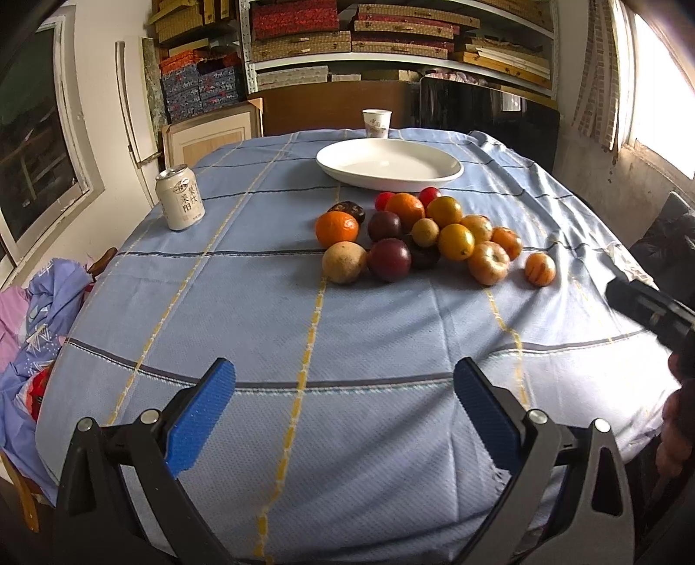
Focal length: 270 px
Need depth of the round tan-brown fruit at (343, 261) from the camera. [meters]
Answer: 0.240 m
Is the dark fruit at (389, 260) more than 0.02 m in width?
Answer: yes
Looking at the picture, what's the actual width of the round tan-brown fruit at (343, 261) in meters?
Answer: 0.040 m
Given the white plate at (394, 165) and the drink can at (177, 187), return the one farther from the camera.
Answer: the white plate
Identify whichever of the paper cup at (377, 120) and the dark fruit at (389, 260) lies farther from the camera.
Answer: the paper cup
